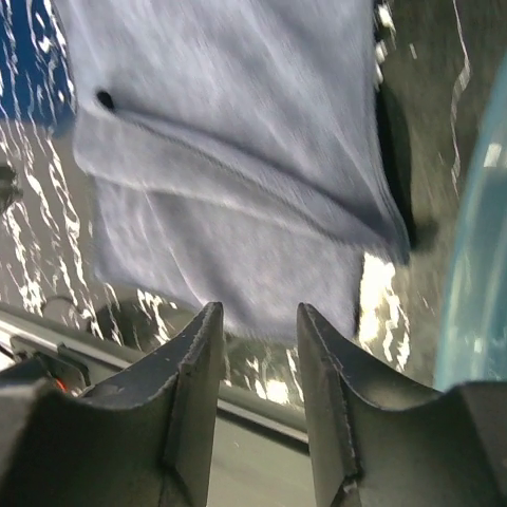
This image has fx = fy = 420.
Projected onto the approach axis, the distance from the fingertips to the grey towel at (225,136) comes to 6.7 inches.
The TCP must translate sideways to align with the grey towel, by 1.0 inches to the left.
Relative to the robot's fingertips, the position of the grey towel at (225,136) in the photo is higher.
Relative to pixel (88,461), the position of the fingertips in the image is higher.
